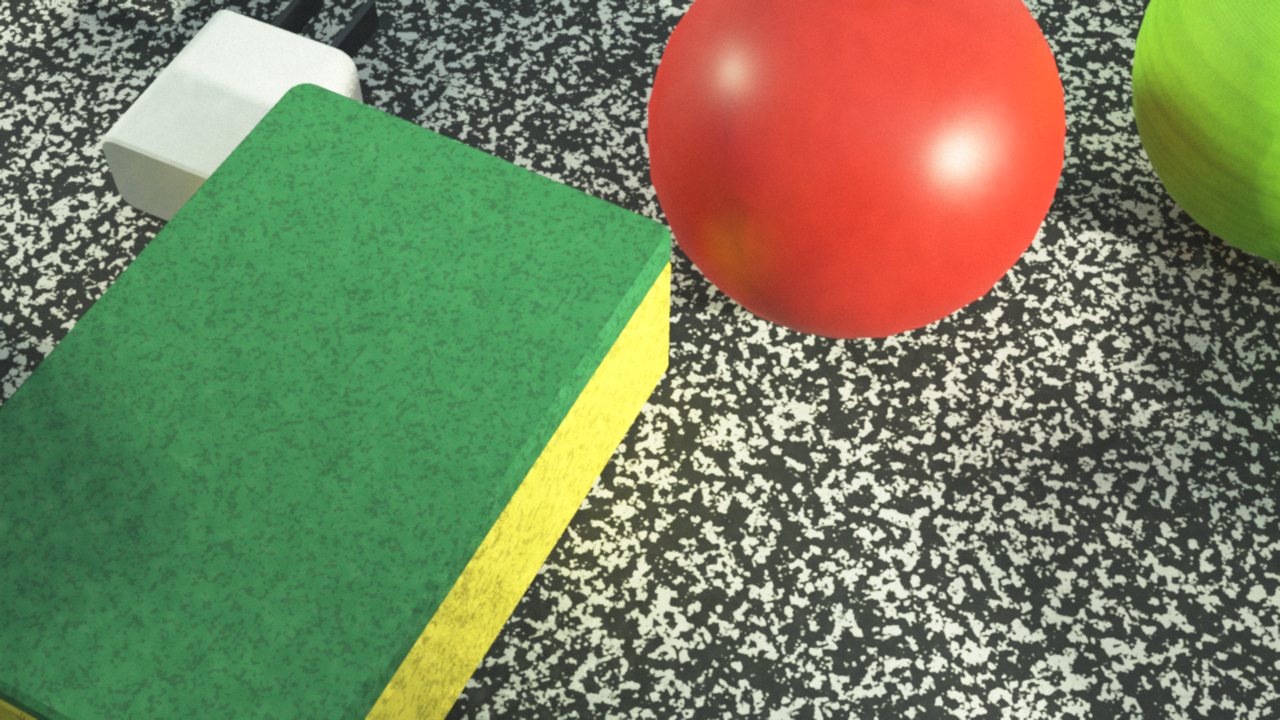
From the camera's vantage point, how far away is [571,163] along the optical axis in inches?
12.06

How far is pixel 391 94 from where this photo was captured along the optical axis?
0.317m

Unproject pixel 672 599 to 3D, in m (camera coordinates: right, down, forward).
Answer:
(0.005, 0.036, 0.254)

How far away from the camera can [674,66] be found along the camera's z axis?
0.841ft

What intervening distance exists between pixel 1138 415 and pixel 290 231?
13.9 centimetres

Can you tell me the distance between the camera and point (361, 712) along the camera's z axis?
0.209 meters

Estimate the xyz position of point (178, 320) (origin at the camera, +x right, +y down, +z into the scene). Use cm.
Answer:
(-6.7, -0.6, 24.1)

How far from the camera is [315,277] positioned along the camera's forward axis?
9.68 inches

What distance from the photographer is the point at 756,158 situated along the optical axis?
24.2 cm

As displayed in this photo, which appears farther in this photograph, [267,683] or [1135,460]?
[1135,460]

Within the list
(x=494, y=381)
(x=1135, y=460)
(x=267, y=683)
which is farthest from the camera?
(x=1135, y=460)

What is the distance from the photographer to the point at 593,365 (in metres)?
0.240

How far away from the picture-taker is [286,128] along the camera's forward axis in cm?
26.3

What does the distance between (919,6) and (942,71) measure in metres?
0.011

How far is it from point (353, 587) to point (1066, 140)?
6.48 inches

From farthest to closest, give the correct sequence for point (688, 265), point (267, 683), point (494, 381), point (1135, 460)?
point (688, 265) → point (1135, 460) → point (494, 381) → point (267, 683)

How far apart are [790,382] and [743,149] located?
0.050 meters

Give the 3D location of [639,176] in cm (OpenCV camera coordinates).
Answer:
(0.0, -3.3, 30.5)

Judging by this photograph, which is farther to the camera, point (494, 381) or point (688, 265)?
point (688, 265)

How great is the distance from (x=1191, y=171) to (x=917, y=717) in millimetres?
99

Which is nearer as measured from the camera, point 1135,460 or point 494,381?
point 494,381

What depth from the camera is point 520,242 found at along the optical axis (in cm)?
25.0

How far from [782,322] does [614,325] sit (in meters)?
0.035
